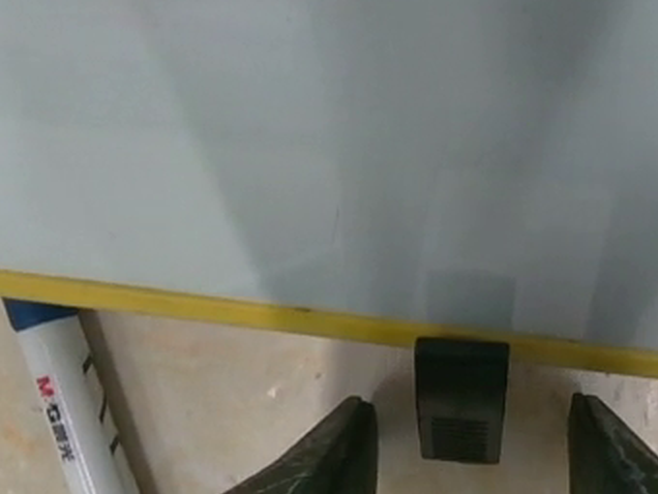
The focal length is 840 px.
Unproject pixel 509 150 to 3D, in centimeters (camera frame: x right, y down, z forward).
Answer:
(1.9, -1.0, 8.9)

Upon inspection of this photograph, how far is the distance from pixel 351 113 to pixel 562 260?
33 millimetres

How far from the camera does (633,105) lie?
80mm

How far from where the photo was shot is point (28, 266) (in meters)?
0.127

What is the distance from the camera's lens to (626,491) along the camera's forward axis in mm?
92

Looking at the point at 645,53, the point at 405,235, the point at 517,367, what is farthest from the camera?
the point at 517,367

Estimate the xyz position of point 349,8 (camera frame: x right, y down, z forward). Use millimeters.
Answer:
(2, -22, 79)

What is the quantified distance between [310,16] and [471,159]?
0.075 feet

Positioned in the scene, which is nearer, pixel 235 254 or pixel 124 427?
pixel 235 254

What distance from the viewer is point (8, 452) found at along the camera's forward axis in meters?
0.164

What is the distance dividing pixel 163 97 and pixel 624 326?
0.064m

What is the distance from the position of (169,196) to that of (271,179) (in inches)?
0.57

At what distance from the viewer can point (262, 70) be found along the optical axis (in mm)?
88

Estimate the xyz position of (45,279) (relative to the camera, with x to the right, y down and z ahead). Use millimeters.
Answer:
(-39, 5, 129)

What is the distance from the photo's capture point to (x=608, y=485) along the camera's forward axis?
9.7 centimetres

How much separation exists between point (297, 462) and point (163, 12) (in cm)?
5.8

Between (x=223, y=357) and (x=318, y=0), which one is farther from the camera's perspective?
(x=223, y=357)

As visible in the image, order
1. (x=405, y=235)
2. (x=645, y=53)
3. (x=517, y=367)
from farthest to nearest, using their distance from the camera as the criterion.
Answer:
1. (x=517, y=367)
2. (x=405, y=235)
3. (x=645, y=53)

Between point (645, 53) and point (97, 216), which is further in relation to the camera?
point (97, 216)

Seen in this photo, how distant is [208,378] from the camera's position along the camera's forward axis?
0.516 feet

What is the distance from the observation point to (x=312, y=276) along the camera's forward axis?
0.376 ft

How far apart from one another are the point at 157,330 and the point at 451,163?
8.3cm

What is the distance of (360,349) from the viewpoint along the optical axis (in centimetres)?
15.2
